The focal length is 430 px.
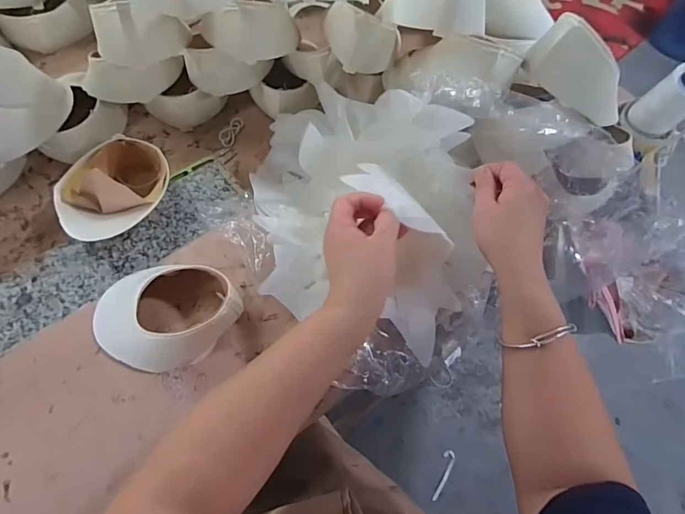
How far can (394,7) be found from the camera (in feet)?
1.380

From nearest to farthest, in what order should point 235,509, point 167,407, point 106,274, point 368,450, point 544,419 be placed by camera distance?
point 235,509 → point 544,419 → point 167,407 → point 106,274 → point 368,450

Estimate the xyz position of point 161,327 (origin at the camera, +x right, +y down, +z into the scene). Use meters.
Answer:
(-0.182, 0.071, 0.435)

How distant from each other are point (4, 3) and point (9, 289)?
15.46 inches

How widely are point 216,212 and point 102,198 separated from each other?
13.4cm

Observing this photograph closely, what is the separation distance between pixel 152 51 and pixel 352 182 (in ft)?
0.844

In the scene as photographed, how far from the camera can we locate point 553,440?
357 mm

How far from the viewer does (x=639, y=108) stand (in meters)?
0.568

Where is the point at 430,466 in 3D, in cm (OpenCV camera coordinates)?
(21.5, 51.4, 105.9)

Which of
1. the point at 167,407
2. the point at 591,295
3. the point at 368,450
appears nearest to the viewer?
the point at 167,407

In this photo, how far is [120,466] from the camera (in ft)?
1.254

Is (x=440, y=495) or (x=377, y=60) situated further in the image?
(x=440, y=495)

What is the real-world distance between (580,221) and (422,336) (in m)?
0.290

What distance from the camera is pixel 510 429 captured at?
0.394m

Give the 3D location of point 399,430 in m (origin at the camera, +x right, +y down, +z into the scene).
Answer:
(0.143, 0.433, 1.076)

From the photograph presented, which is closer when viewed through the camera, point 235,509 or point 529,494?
point 235,509

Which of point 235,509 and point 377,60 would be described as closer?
point 235,509

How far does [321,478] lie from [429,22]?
0.534 metres

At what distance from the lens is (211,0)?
0.410 metres

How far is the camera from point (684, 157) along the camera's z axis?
1468 mm

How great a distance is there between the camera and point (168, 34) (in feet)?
1.529

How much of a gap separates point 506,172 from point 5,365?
517mm

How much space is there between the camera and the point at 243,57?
467 mm
